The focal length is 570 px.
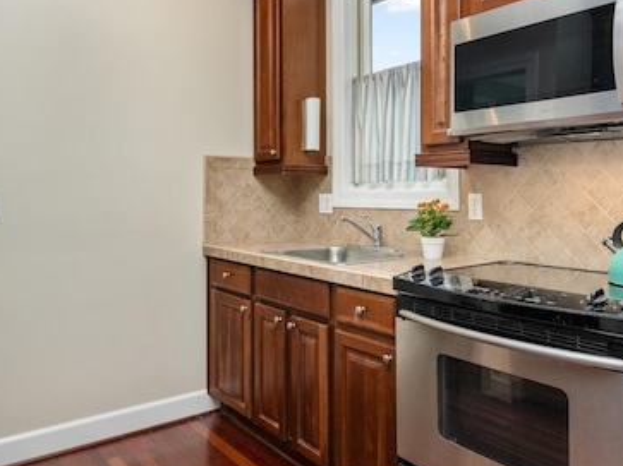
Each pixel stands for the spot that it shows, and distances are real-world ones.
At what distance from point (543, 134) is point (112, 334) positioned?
223cm

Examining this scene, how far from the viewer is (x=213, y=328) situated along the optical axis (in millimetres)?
3199

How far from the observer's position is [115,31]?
2.85 metres

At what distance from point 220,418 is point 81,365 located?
0.80m

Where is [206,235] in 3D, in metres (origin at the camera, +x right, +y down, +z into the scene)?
(-0.59, 0.01, 3.22)

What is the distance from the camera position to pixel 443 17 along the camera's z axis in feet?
6.94

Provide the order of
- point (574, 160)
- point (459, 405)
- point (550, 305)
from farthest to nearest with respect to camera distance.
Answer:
point (574, 160), point (459, 405), point (550, 305)

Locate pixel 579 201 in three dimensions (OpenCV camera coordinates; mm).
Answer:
(1004, -121, 2128)

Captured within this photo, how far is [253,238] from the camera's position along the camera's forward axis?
135 inches

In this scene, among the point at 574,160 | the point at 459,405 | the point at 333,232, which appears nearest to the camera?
the point at 459,405

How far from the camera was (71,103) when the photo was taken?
275cm

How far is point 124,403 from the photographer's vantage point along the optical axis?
9.85 ft

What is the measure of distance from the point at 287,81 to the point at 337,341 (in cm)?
157

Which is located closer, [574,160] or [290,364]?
[574,160]

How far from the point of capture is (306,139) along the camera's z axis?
3211mm

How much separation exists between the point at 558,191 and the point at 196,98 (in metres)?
1.95

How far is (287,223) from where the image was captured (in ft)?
11.7

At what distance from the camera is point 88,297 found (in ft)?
9.41

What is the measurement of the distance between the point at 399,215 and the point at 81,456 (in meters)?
1.90

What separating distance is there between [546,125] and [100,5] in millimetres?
2210

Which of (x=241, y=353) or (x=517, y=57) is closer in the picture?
(x=517, y=57)

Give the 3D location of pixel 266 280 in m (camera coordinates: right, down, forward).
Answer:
(-0.21, 0.21, 2.68)

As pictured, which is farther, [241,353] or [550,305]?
[241,353]
